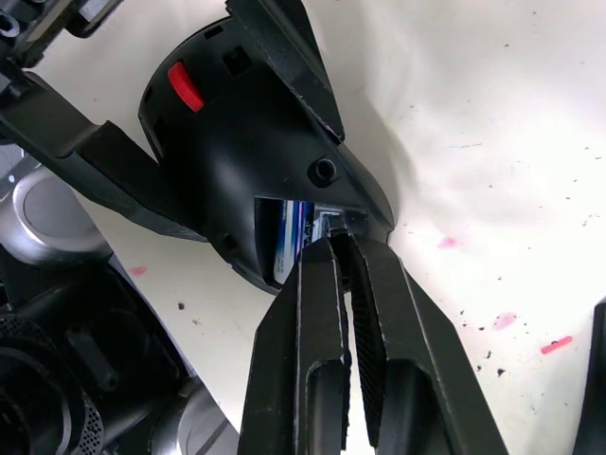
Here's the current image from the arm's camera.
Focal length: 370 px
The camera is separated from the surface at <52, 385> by 248 millimetres.
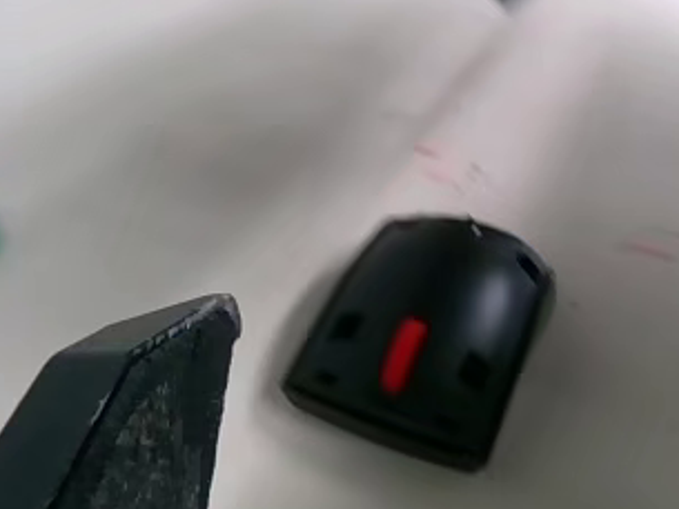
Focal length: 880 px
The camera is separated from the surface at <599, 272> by 302 millimetres.
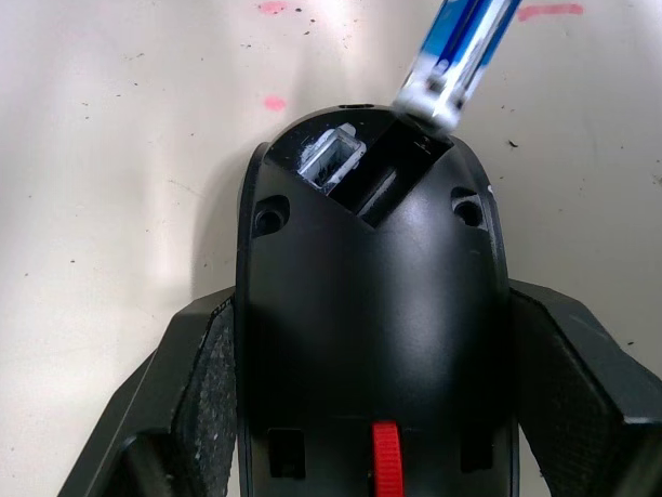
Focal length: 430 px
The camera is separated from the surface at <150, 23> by 130 millimetres.
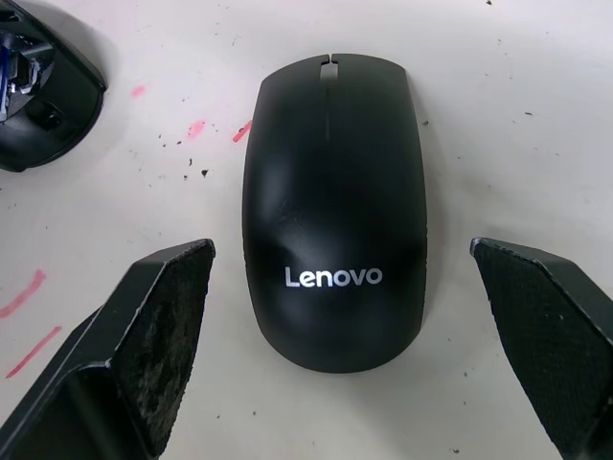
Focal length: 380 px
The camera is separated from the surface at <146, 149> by 153 millimetres.
